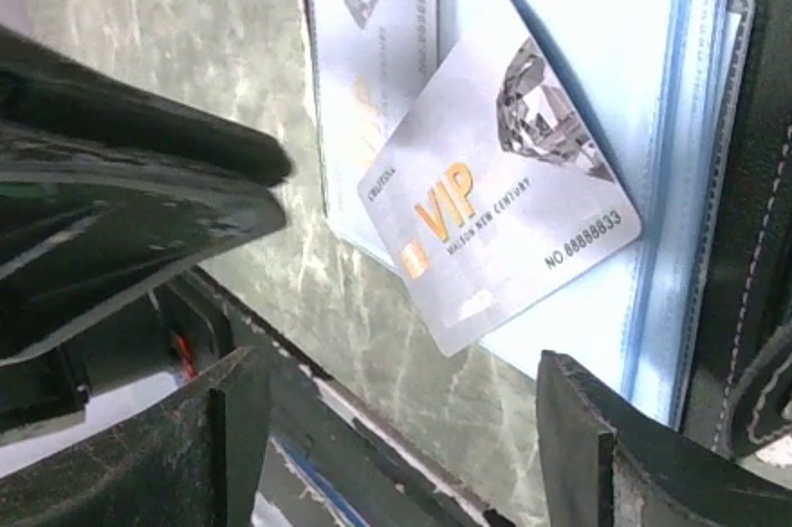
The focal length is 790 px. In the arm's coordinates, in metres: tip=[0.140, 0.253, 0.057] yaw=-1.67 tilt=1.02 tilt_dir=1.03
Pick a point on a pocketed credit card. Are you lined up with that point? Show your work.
Pocketed credit card: at (500, 210)
Going straight down, the gripper lands at: (558, 311)
Gap right in the image ≈ -0.017 m
Gap up in the image ≈ 0.018 m
Image right, in the arm's axes = (cos(yaw), sin(yaw)) = (cos(-1.67), sin(-1.67)) = (-0.099, -0.995)
Image up, in the arm's axes = (-sin(yaw), cos(yaw)) = (0.995, -0.099)
Move = gap right · image right + gap up · image up = -0.017 · (-0.099, -0.995) + 0.018 · (0.995, -0.099) = (0.020, 0.015) m
New position = tip + move = (0.140, 0.253) + (0.020, 0.015) = (0.160, 0.268) m
Length of the move = √(0.020² + 0.015²) = 0.025 m
Lined up (within 0.02 m)? 0.025 ≥ 0.02, so no
